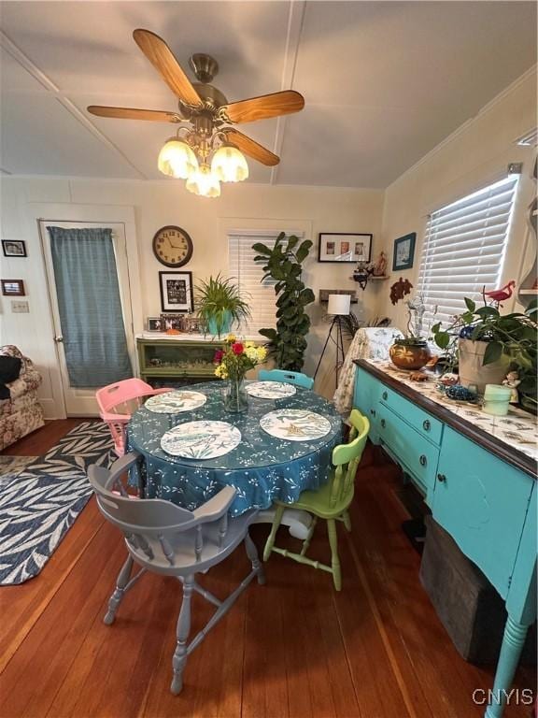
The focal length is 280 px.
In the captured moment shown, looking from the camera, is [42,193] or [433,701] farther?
[42,193]

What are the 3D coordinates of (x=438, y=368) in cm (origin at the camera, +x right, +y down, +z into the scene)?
(108, 6, 177)

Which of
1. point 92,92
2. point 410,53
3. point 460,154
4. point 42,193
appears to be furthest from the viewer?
point 42,193

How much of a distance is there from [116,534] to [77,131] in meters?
2.75

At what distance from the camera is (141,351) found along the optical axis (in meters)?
2.92

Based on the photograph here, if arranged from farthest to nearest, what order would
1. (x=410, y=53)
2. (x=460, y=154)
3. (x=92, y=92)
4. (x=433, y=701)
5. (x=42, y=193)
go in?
(x=42, y=193) → (x=460, y=154) → (x=92, y=92) → (x=410, y=53) → (x=433, y=701)

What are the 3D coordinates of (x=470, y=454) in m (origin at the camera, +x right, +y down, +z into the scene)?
(0.76, 0.36, 1.05)

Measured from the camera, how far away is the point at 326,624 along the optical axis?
126 cm

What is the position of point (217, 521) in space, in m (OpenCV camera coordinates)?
(-0.23, 0.71, 1.22)

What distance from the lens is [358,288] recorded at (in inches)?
124

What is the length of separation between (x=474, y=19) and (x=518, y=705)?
2583 mm

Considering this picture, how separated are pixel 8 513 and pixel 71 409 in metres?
1.62

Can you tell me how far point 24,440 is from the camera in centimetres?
276

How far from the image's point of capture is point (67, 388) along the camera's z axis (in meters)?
3.24

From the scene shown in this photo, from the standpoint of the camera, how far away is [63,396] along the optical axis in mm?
3234

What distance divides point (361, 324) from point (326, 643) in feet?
8.87

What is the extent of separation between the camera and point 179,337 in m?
2.92

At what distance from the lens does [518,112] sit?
1.41 meters

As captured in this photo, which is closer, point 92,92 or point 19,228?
point 92,92

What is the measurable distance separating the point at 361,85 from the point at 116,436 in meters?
2.42

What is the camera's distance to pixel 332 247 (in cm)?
305

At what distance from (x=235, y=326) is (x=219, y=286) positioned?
47 cm
